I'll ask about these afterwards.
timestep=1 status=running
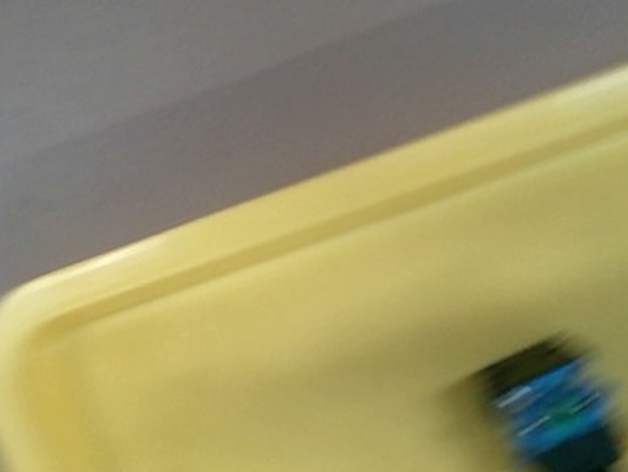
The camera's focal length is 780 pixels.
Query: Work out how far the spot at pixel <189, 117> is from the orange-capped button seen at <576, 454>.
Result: 173 mm
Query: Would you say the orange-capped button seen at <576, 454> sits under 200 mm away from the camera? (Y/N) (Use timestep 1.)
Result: N
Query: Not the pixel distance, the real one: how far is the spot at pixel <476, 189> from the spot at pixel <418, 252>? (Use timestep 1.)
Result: 30 mm
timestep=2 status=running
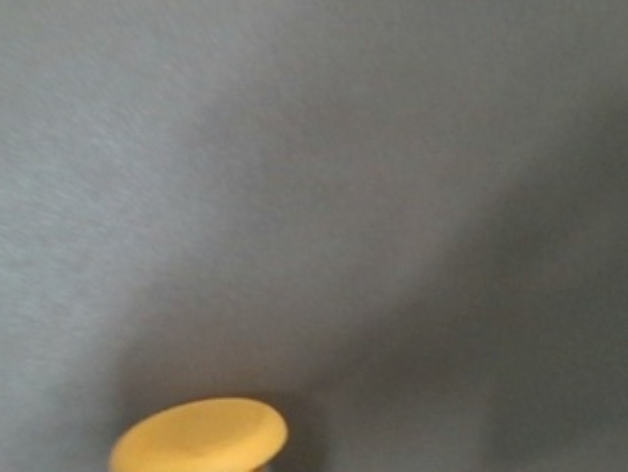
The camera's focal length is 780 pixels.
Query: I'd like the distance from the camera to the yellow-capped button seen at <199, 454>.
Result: 160 mm
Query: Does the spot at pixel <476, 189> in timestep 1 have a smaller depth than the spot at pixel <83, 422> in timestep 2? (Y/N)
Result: N
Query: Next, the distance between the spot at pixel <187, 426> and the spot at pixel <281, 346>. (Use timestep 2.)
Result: 29 mm
